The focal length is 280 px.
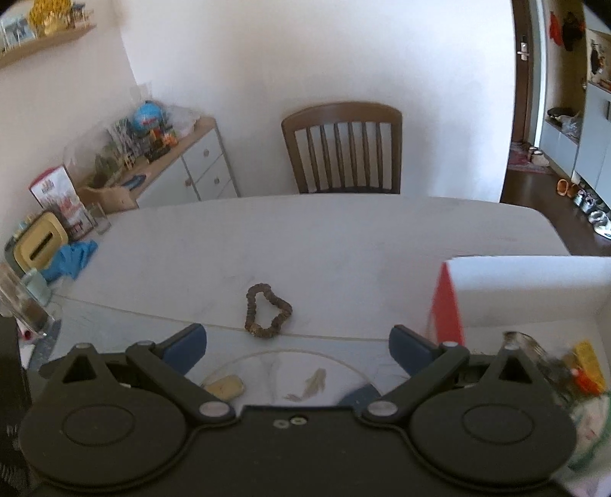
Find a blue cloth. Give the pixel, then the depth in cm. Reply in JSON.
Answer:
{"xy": [71, 258], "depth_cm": 53.2}

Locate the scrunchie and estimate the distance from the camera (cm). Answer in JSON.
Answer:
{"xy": [267, 311], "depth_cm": 37.2}

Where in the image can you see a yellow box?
(36,243)

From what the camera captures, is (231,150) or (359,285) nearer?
(359,285)

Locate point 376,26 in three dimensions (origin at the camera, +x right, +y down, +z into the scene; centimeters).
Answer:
(27.9, -85.3, 74.2)

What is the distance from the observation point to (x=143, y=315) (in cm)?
40.7

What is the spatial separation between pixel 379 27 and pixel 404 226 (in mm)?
856

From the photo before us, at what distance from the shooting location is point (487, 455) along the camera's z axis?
3.5cm

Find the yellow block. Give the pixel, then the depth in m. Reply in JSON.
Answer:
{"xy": [224, 386], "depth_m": 0.287}

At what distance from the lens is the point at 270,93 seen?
3.333 ft

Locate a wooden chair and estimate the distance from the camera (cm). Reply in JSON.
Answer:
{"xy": [342, 147], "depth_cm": 108.5}

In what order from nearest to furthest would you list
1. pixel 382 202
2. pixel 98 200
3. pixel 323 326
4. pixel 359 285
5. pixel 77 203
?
1. pixel 323 326
2. pixel 359 285
3. pixel 382 202
4. pixel 77 203
5. pixel 98 200

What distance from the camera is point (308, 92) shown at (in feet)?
3.247

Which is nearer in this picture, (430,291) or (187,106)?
(430,291)

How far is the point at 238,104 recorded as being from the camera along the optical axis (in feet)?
3.499

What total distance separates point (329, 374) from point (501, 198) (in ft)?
6.631

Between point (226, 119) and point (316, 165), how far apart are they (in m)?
0.457

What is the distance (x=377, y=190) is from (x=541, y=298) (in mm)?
955

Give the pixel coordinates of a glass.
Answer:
(23,302)

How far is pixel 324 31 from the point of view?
2.612 feet

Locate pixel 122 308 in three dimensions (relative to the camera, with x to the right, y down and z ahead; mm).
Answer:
(-314, 84, 428)

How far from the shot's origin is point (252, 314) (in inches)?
14.29

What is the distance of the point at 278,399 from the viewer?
0.924 feet
